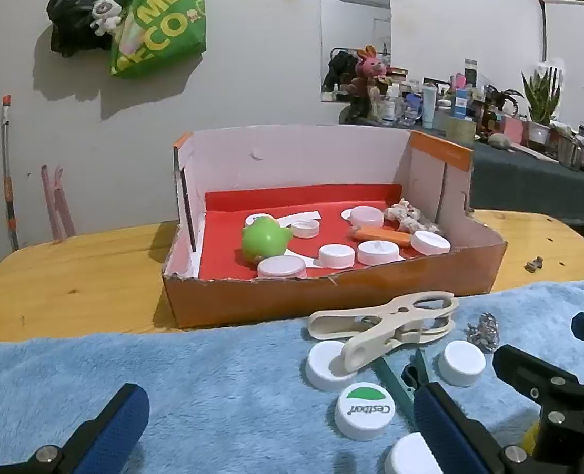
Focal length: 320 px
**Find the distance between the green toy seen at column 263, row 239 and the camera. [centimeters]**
27.3 cm

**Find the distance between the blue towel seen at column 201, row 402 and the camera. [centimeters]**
15.8 cm

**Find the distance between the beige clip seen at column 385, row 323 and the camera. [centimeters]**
18.5 cm

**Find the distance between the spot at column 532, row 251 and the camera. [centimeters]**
34.5 cm

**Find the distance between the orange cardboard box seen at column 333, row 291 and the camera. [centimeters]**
20.4 cm

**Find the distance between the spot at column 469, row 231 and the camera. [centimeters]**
29.1 cm

